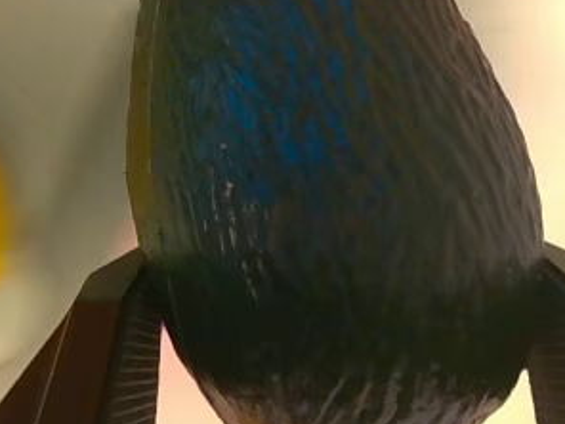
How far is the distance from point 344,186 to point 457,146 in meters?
0.02

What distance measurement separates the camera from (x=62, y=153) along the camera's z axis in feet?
0.57

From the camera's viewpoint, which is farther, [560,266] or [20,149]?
[20,149]

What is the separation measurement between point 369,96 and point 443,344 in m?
0.03

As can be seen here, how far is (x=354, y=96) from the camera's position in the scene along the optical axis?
0.09 metres

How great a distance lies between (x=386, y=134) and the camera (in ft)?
0.29

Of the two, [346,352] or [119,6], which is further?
[119,6]

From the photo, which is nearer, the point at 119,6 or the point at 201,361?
the point at 201,361

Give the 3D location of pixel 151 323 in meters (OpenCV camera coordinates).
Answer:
(-0.019, 0.016, 0.110)

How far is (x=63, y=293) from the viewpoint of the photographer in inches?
7.10

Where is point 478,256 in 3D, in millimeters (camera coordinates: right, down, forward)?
(24, 6, 94)

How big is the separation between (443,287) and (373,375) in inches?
0.55

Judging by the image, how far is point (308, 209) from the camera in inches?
3.45

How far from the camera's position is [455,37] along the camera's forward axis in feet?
0.32

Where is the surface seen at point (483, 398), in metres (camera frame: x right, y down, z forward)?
(0.028, 0.026, 0.104)

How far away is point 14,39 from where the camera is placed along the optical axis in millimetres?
165

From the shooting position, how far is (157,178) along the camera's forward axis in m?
0.10

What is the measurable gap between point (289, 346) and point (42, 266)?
0.10 meters

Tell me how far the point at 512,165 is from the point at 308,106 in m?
0.03

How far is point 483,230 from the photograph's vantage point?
0.09 metres
